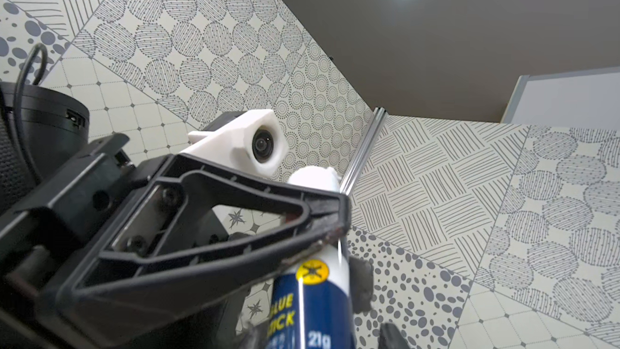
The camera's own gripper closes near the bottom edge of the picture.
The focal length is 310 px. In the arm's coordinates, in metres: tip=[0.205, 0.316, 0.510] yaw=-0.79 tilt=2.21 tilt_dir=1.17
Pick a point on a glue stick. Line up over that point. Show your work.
Glue stick: at (313, 325)
Spot straight below the gripper: (319, 342)
Offset right in the picture ~ -0.006 m
Offset up in the picture ~ -0.021 m (measured parallel to the ground, though from here the point appears above the landing spot)
Picture right, in the arm's axes = (cos(yaw), sin(yaw)) = (cos(-0.79), sin(-0.79)) = (0.704, -0.710)
Picture up, in the arm's axes = (-sin(yaw), cos(yaw)) = (0.710, 0.704)
Move = offset right * picture right + offset up * picture up = -0.006 * (0.704, -0.710) + (-0.021) * (0.710, 0.704) = (-0.019, -0.011) m
Goal = tip + move = (0.205, 0.316) + (-0.019, -0.011) = (0.186, 0.305) m
Distance to move = sqrt((-0.019)**2 + (-0.011)**2) = 0.022 m
Lined up already (within 0.02 m)? 0.022 >= 0.02, so no
